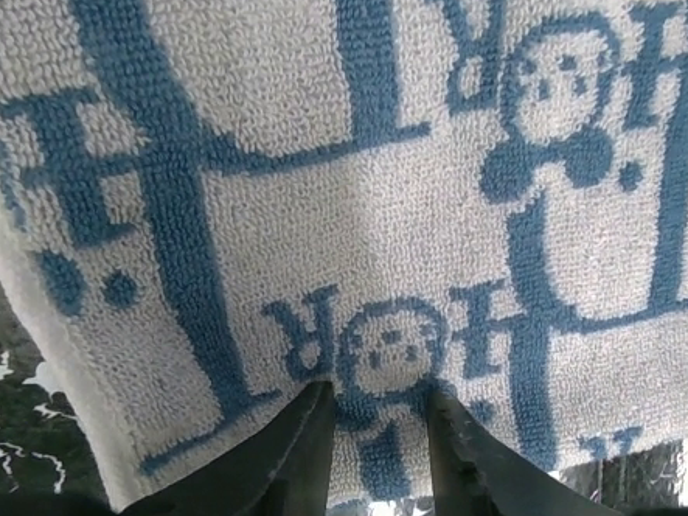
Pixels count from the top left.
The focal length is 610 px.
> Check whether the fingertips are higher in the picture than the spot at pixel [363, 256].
No.
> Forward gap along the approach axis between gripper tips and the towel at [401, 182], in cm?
2.2 centimeters ahead.
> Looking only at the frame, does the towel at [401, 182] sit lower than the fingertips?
No.
